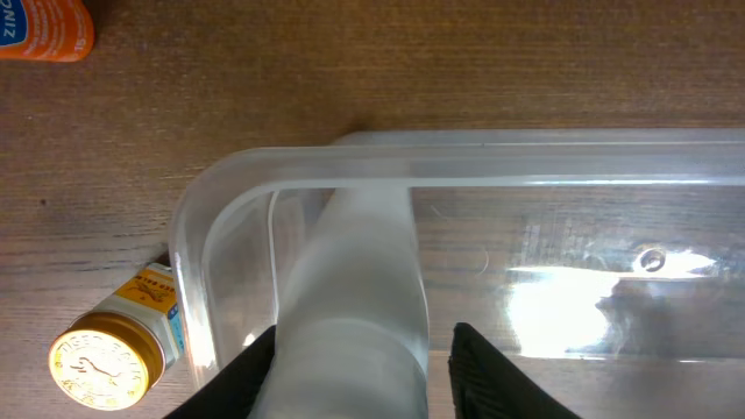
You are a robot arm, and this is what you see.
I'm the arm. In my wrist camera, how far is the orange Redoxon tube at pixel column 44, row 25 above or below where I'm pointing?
73 mm up
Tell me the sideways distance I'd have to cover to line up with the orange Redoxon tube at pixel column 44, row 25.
113 mm left
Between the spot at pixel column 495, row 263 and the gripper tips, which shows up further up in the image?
the spot at pixel column 495, row 263
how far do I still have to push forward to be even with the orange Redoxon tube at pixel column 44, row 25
73 mm
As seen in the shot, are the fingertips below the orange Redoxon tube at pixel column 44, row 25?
yes
